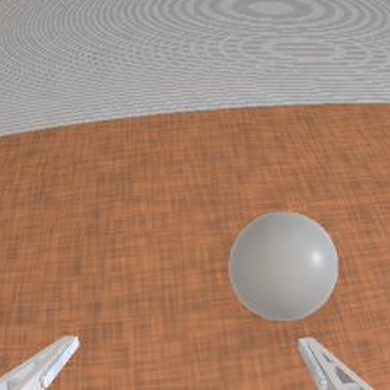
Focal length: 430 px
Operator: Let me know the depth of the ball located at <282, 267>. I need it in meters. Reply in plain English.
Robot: The camera is separated from the ball located at <282, 267> by 0.22 metres.
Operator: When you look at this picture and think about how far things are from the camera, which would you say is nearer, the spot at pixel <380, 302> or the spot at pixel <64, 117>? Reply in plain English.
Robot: Comparing the spot at pixel <380, 302> and the spot at pixel <64, 117>, the smaller distance from the camera belongs to the spot at pixel <380, 302>.
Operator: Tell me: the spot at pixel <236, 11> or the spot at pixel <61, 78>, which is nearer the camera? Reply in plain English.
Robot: Between the spot at pixel <236, 11> and the spot at pixel <61, 78>, the one more in the foreground is the spot at pixel <61, 78>.
